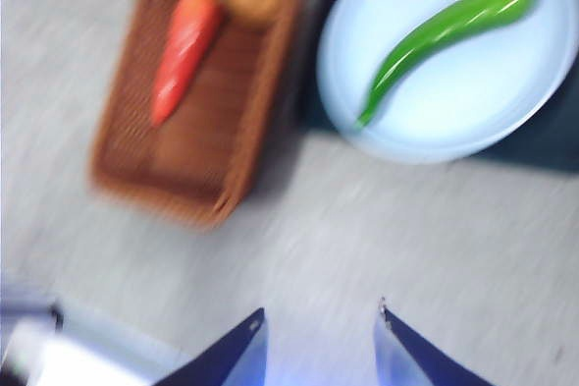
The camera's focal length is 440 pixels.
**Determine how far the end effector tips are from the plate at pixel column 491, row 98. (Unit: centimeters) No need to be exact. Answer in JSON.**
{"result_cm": 30}

